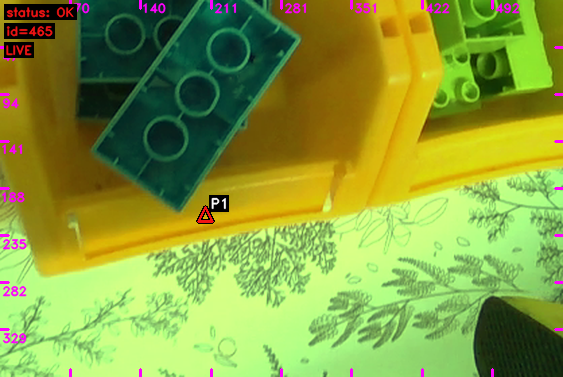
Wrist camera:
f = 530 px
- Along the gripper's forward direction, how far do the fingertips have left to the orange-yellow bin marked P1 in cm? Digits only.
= 7.9
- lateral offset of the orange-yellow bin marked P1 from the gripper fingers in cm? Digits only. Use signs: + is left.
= +0.3
